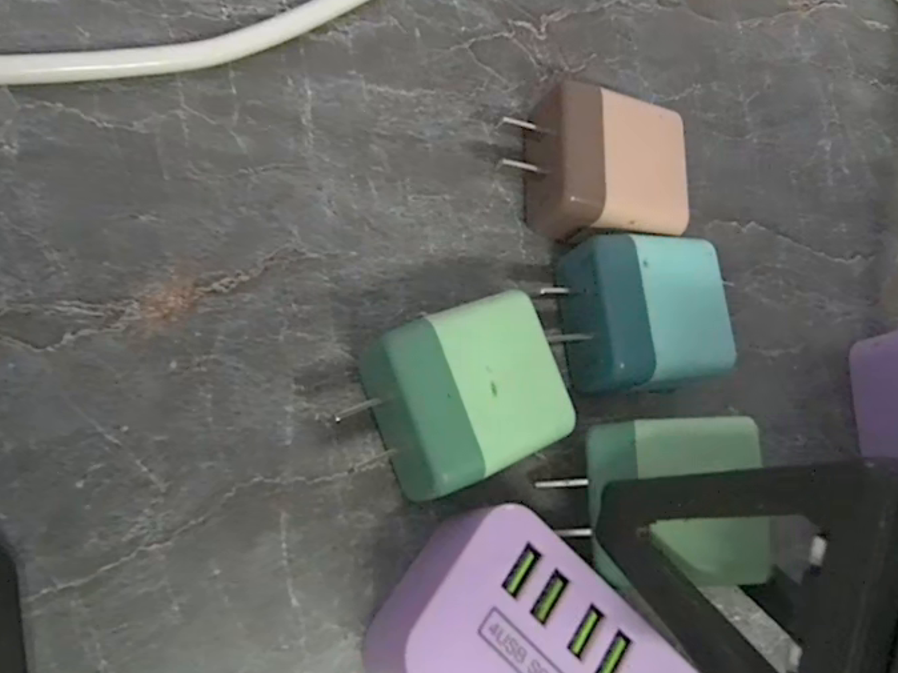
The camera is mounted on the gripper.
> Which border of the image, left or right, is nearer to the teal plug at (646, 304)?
right
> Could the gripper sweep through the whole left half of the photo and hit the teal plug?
no
